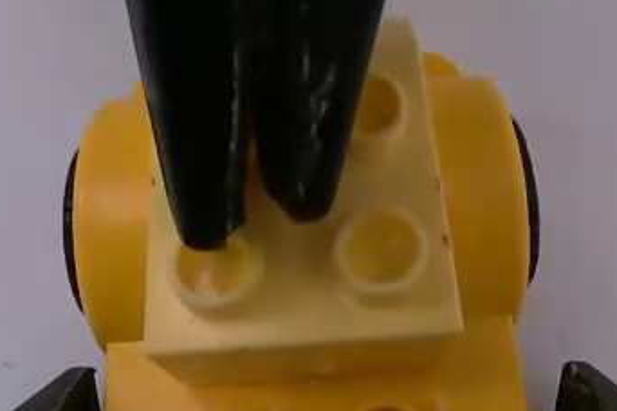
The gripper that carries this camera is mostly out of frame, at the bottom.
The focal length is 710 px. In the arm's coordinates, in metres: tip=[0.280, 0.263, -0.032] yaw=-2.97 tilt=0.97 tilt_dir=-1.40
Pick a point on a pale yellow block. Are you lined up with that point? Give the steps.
Pale yellow block: at (298, 325)
Where the gripper would land if lowered vertically: (332, 406)
Error right in the image ≈ -0.003 m
Error up in the image ≈ 0.004 m
Image right, in the arm's axes = (cos(yaw), sin(yaw)) = (cos(-2.97), sin(-2.97)) = (-0.985, -0.171)
Image up, in the arm's axes = (-sin(yaw), cos(yaw)) = (0.171, -0.985)
Move = error right × image right + error up × image up = -0.003 × (-0.985, -0.171) + 0.004 × (0.171, -0.985) = (0.004, -0.003) m
Target = tip + move = (0.280, 0.263) + (0.004, -0.003) = (0.284, 0.260) m
Length of the move = √(0.004² + (-0.003)²) = 0.005 m
Lined up (within 0.02 m)? 0.005 < 0.02, so yes
